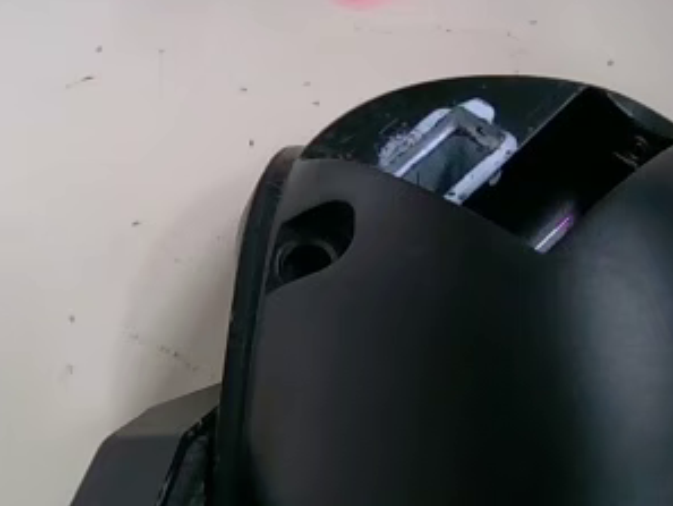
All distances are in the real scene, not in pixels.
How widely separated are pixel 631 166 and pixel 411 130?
25mm

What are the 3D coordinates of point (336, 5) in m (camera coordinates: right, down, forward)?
(0.000, -0.038, 0.140)

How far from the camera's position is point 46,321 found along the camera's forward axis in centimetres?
11.3

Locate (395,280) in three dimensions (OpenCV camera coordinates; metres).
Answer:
(0.006, 0.003, 0.083)

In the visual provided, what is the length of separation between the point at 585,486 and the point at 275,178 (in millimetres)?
49

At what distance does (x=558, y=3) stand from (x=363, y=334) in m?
0.08

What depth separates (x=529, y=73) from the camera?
0.13 meters

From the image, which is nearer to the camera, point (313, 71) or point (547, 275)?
point (547, 275)

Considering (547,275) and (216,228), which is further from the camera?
(216,228)

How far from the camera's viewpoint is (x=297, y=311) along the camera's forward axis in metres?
0.08

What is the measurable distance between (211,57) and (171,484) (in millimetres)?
78

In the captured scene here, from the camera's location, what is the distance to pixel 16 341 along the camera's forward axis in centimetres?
11.2

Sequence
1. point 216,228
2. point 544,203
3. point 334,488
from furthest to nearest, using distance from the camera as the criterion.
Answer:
point 216,228
point 544,203
point 334,488

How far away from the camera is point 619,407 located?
0.07 meters

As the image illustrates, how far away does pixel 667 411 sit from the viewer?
74mm

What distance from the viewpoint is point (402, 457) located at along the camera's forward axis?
0.07 m

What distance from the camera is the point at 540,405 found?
75 millimetres

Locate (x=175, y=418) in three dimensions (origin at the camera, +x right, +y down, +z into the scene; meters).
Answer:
(-0.015, 0.016, 0.087)

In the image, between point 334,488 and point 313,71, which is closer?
point 334,488

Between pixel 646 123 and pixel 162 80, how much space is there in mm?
70

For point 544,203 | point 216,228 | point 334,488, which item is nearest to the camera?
point 334,488

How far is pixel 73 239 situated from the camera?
0.393ft
